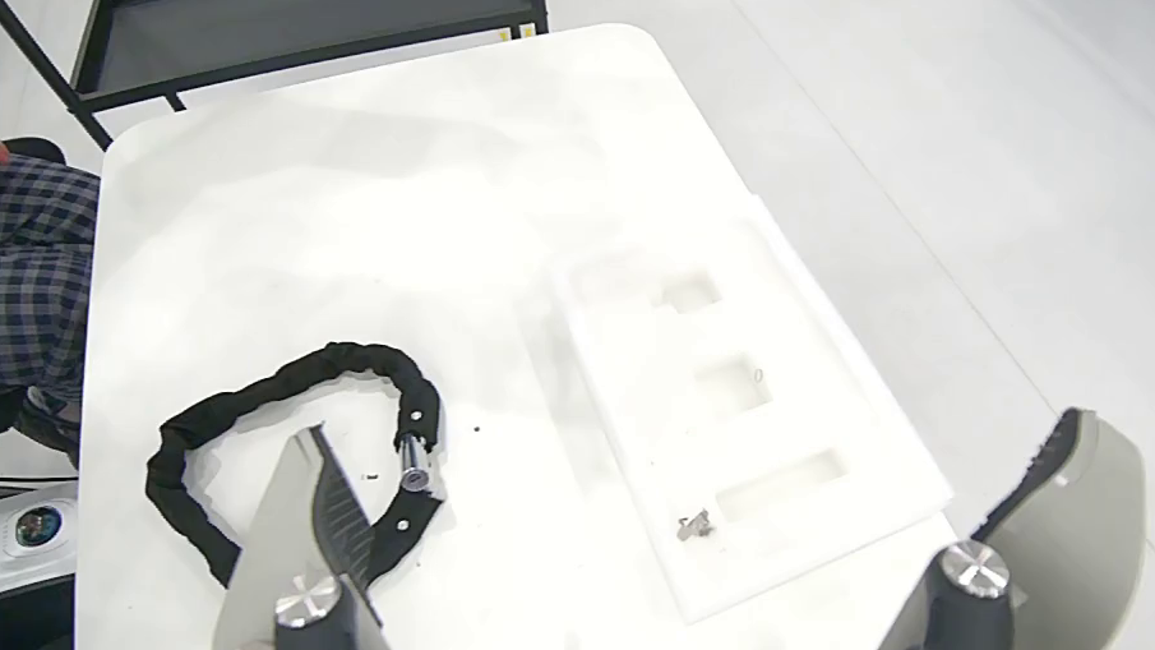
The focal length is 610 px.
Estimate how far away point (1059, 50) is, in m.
1.821
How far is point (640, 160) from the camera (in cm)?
60.0
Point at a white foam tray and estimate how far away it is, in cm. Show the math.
Location: (740, 404)
Edges: (613, 448), (857, 342)
Apparent span = √((857 - 613)² + (448 - 342)²) = 266 px
Actual span ≈ 20.4 cm
Distance = focal length · actual span / apparent span = 610 · 20.4 / 266 = 46.8 cm
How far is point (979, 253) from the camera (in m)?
1.396
